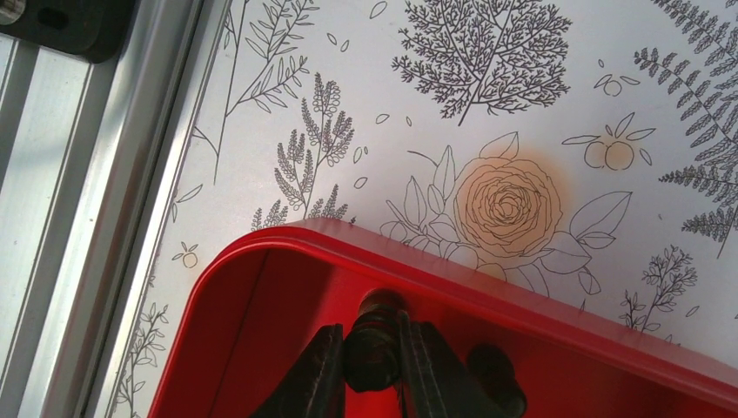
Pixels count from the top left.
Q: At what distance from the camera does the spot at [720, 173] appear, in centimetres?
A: Close to 13.2 cm.
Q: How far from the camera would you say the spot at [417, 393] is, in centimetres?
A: About 6.0 cm.
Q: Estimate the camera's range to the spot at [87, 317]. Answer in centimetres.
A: About 14.4 cm from the camera.
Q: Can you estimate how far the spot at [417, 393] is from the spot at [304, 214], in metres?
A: approx 0.090 m
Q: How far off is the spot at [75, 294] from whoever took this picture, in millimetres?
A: Roughly 142 mm.
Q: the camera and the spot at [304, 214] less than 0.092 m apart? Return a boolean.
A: False
